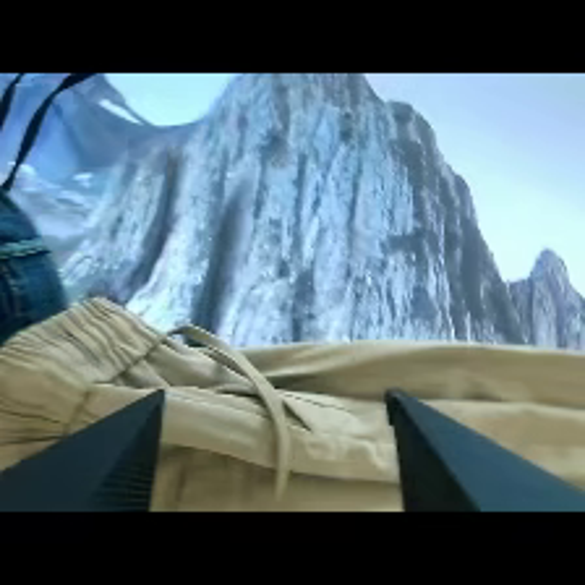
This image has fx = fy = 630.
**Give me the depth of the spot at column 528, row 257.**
About 20.4 inches from the camera.

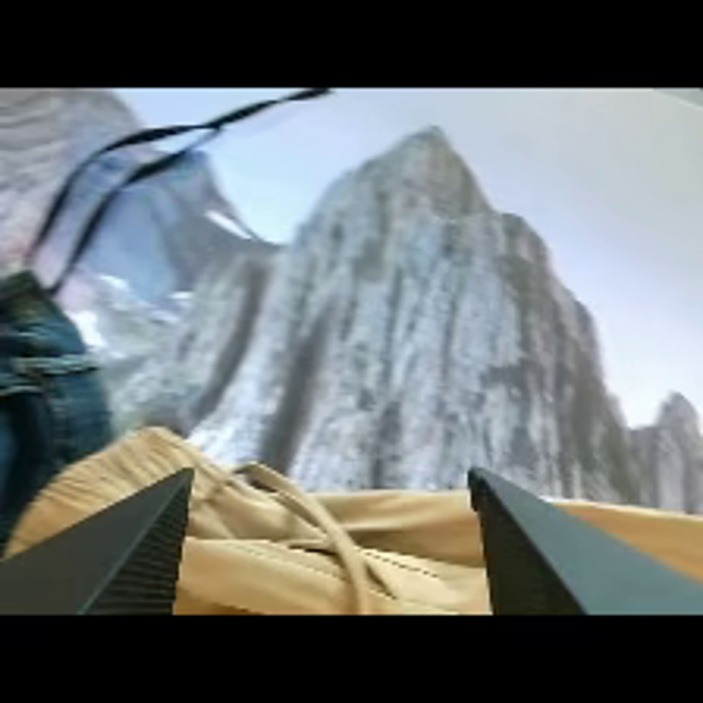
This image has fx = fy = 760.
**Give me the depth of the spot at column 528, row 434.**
About 20.2 inches from the camera.

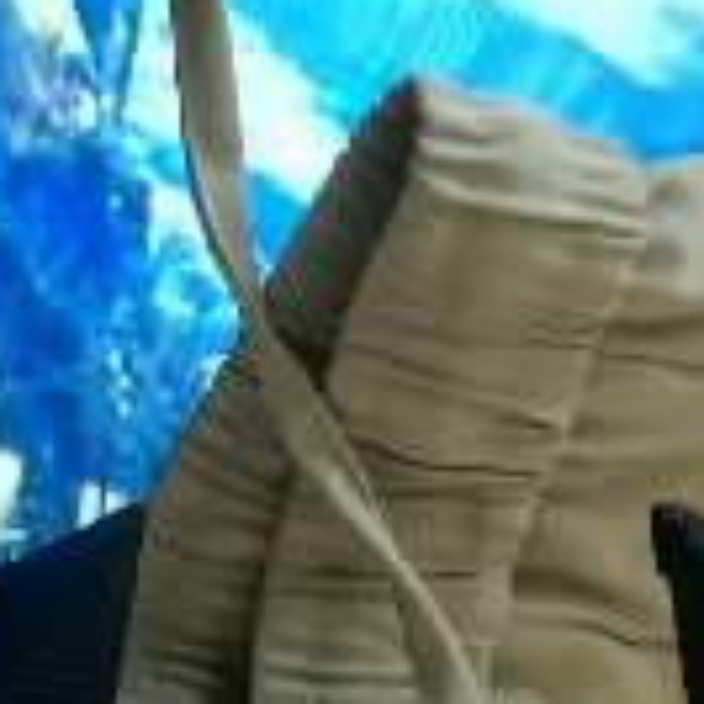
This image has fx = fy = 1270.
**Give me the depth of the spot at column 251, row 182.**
About 10.2 inches from the camera.

